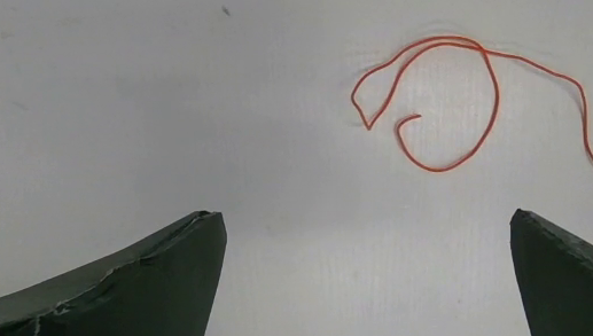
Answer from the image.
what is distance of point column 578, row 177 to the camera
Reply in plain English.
Around 0.314 m.
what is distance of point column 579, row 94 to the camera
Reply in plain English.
Around 0.305 m.
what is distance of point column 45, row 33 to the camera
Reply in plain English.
Around 0.313 m.
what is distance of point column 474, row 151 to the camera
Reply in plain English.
Around 0.314 m.
